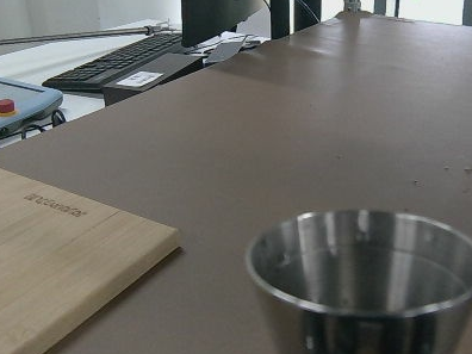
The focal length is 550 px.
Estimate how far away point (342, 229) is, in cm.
12.8
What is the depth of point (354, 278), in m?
0.129
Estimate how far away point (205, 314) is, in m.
0.394
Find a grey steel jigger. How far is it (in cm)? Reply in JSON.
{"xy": [370, 296], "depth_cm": 12.9}
